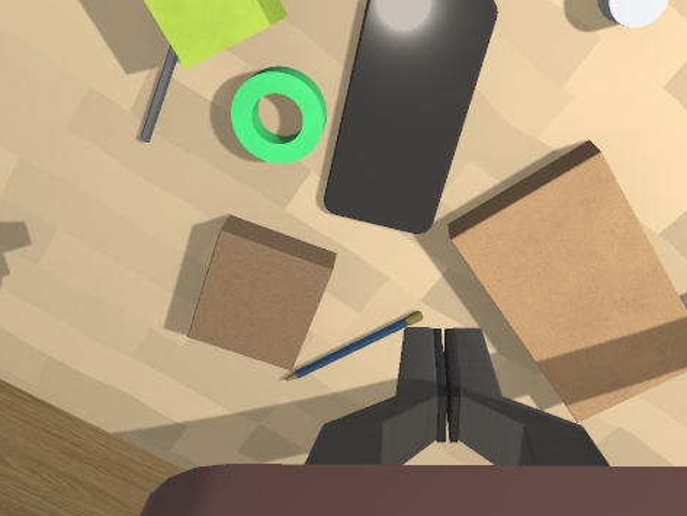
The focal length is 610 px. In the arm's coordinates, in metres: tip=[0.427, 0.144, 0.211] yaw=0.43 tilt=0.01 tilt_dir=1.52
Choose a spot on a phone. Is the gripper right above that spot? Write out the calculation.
Phone: pixel (407, 99)
Spot straight below the gripper: (420, 121)
Gap right in the picture ~ -0.009 m
Gap up in the picture ~ 0.014 m
Picture right, in the arm's axes = (cos(yaw), sin(yaw)) = (cos(0.43), sin(0.43)) = (0.909, 0.417)
Picture up, in the arm's axes = (-sin(yaw), cos(yaw)) = (-0.417, 0.909)
Move = gap right * picture right + gap up * picture up = -0.009 * (0.909, 0.417) + 0.014 * (-0.417, 0.909) = (-0.014, 0.009) m
New position = tip + move = (0.427, 0.144) + (-0.014, 0.009) = (0.413, 0.153) m
Distance to move = sqrt((-0.014)**2 + 0.009**2) = 0.017 m
Lined up (within 0.02 m)? 0.017 < 0.02, so yes
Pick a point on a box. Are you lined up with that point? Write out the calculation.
Box: pixel (580, 284)
Spot straight below the gripper: (420, 121)
Gap right in the picture ~ 0.110 m
Gap up in the picture ~ -0.109 m
Picture right, in the arm's axes = (cos(yaw), sin(yaw)) = (cos(0.43), sin(0.43)) = (0.909, 0.417)
Picture up, in the arm's axes = (-sin(yaw), cos(yaw)) = (-0.417, 0.909)
Move = gap right * picture right + gap up * picture up = 0.110 * (0.909, 0.417) + (-0.109) * (-0.417, 0.909) = (0.145, -0.053) m
New position = tip + move = (0.427, 0.144) + (0.145, -0.053) = (0.572, 0.091) m
Distance to move = sqrt(0.145**2 + (-0.053)**2) = 0.154 m
Lined up (within 0.02 m)? 0.154 >= 0.02, so no
